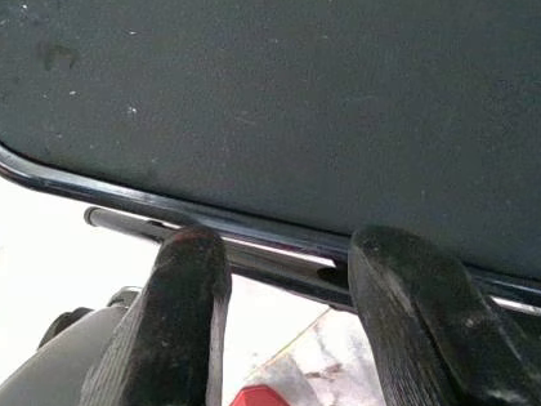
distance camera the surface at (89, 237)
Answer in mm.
630 mm.
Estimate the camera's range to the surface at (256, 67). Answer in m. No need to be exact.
0.23 m.
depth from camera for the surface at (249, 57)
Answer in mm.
234 mm.
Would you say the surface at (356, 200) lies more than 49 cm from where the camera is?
No.
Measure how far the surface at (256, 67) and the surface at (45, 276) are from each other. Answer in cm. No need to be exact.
50 cm.
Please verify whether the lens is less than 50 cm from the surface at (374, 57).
Yes.
